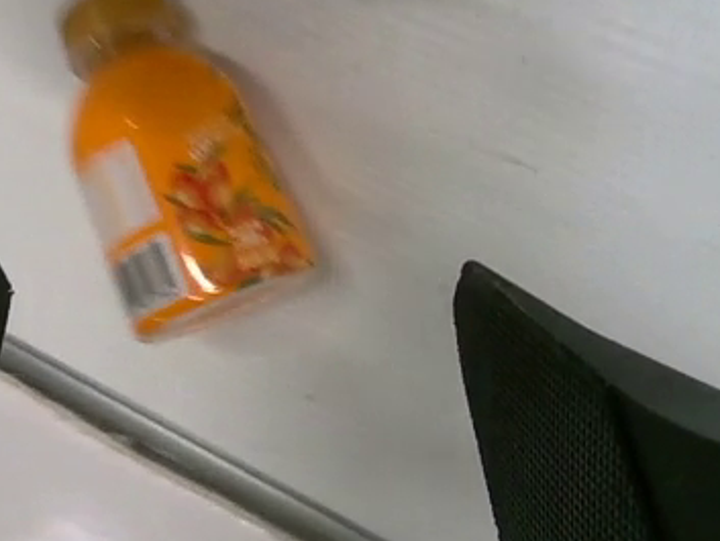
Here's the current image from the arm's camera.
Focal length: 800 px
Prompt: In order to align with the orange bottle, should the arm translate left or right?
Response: left

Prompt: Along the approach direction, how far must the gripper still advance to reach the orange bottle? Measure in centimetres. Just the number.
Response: 6.3

